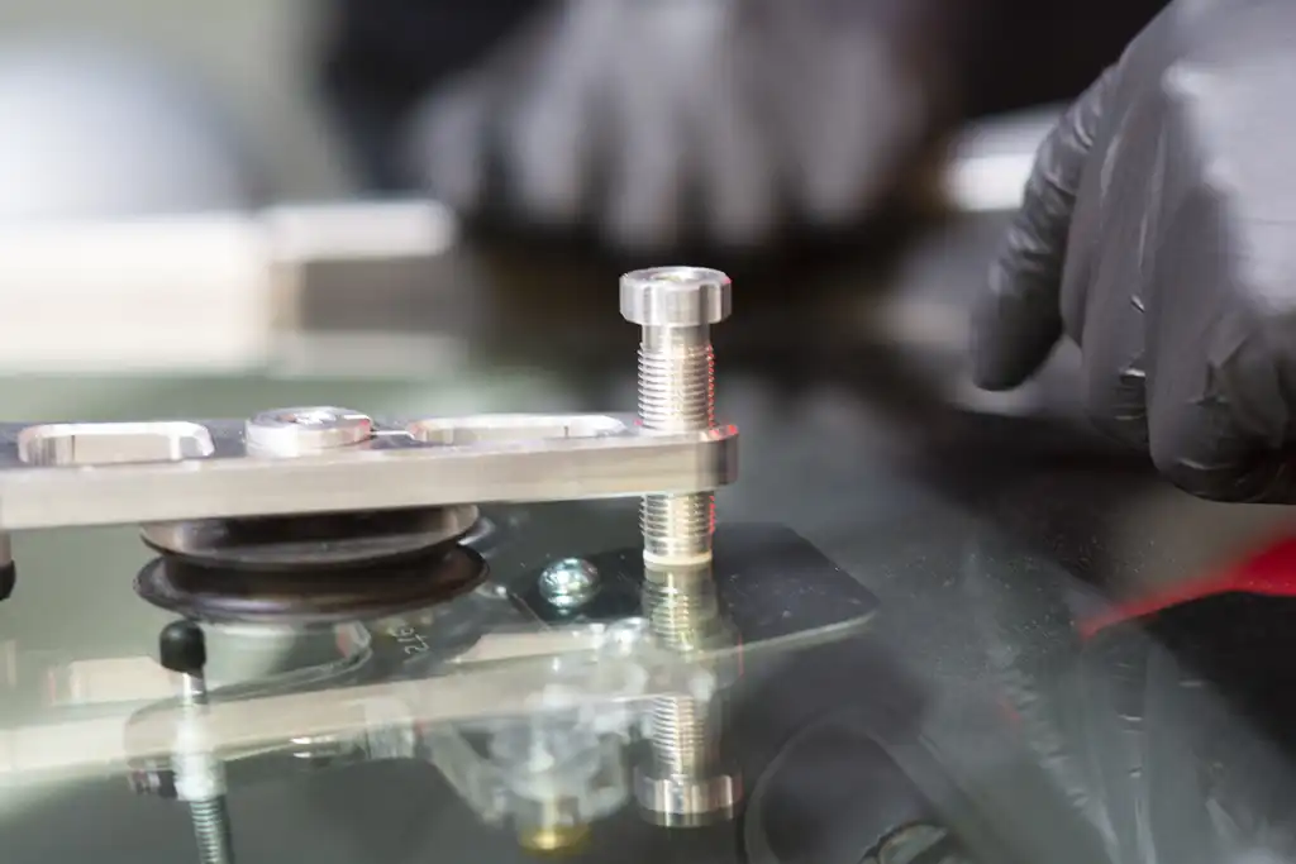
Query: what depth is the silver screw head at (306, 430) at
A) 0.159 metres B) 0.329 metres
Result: B
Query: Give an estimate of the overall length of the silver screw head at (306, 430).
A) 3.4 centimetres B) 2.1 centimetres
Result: B
